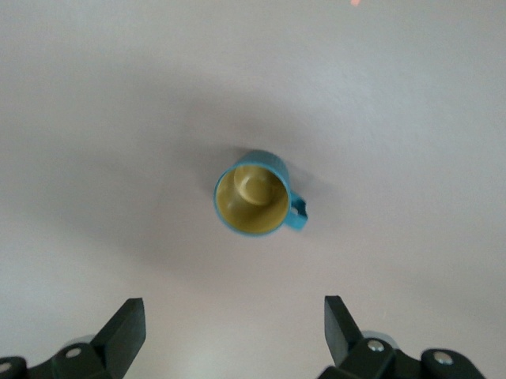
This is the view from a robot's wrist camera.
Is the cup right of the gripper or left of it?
Right
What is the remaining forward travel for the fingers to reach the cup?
24 centimetres
